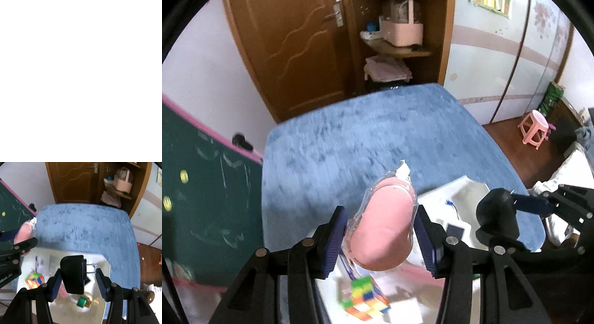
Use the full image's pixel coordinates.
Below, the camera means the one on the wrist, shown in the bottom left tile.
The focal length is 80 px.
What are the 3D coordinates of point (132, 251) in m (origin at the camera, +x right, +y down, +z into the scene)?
(0.259, 0.034, 0.319)

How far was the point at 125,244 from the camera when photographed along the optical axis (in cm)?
33.9

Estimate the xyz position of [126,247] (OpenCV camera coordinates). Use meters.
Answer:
(0.222, 0.018, 0.331)

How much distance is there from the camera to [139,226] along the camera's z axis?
0.79 m

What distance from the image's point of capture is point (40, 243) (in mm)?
355

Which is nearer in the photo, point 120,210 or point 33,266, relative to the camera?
point 33,266

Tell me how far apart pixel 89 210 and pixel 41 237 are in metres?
0.33

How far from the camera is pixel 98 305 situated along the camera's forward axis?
198 mm

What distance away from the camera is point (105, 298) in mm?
62

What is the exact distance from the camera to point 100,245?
13.32 inches

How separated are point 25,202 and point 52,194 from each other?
69.2 centimetres

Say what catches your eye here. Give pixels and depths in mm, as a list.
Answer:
- black plug adapter [73, 274]: 100 mm
- white bin [103, 259]: 245 mm

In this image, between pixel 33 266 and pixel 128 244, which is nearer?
pixel 33 266

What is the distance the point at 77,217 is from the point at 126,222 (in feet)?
1.02

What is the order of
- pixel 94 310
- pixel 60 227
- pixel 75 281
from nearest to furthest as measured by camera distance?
pixel 75 281, pixel 94 310, pixel 60 227

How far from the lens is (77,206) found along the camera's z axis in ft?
1.61

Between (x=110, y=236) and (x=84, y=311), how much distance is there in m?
0.36

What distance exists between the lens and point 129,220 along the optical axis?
0.42 meters
